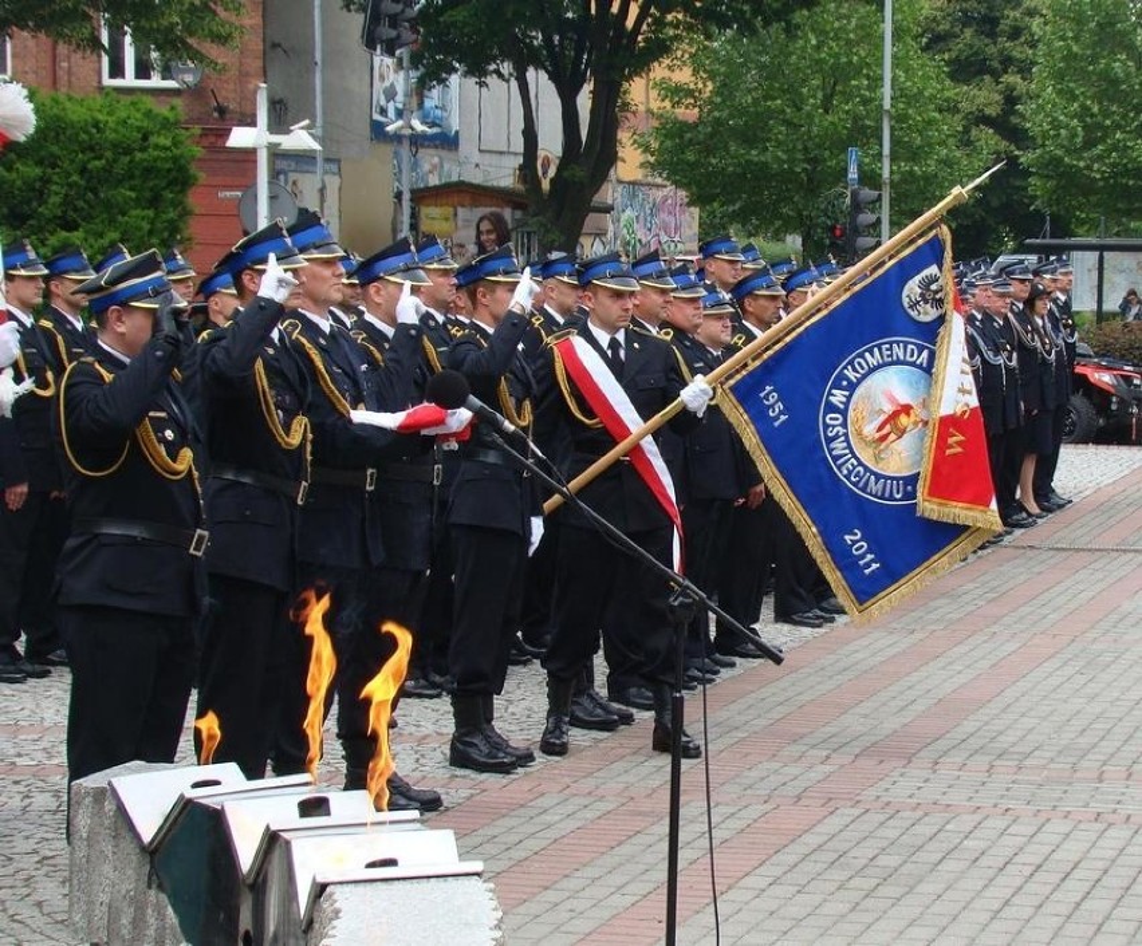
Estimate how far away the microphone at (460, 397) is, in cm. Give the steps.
Opposite edges: (427, 390), (519, 430)
Actual span across the line of sight: about 27.9 cm
Span in pixels = sqrt((519 - 427)^2 + (430 - 390)^2) = 100 px
Focal length: about 2220 px
Depth = focal length * actual span / span in pixels = 2220 * 27.9 / 100 = 619.4 cm
